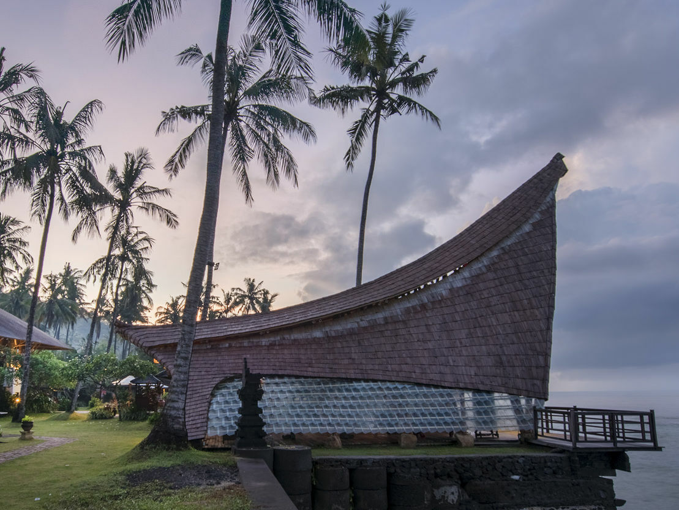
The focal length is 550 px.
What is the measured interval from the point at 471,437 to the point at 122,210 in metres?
22.3

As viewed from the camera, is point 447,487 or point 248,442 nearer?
point 248,442

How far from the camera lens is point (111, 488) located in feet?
24.3

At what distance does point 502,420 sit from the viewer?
1435 cm

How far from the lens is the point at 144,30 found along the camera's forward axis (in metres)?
11.6

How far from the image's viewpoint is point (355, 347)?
1383 cm

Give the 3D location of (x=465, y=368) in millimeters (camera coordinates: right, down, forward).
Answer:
(3040, 2794, 14058)

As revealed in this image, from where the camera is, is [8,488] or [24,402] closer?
[8,488]

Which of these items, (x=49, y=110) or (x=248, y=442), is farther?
(x=49, y=110)

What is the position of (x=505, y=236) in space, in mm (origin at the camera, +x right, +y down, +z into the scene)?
(4338, -482, 15337)

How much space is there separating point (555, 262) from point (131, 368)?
2197cm

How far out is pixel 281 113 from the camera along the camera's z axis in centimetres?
1734

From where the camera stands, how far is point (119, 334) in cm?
1408

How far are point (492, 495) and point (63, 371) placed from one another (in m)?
23.8

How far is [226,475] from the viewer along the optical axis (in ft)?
27.5

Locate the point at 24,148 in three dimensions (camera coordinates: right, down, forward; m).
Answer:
(-13.01, -4.43, 21.33)

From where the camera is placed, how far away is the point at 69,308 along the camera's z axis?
65009 mm

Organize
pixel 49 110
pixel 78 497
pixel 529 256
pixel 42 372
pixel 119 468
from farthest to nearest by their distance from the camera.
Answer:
pixel 42 372 → pixel 49 110 → pixel 529 256 → pixel 119 468 → pixel 78 497

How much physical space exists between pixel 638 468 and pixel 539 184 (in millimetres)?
30754

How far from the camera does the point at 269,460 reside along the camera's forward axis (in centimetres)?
943

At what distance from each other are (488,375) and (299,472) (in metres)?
6.34

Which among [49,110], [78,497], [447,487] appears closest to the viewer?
[78,497]

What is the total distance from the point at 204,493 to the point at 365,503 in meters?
5.11
